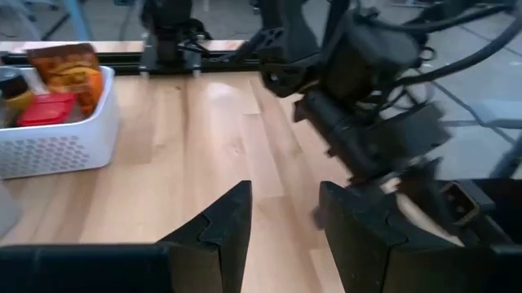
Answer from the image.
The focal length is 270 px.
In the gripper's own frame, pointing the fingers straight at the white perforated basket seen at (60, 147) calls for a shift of 25.9 centimetres left and 5.3 centimetres down.
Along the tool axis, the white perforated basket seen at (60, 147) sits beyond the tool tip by 20.4 centimetres.
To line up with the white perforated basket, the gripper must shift left.
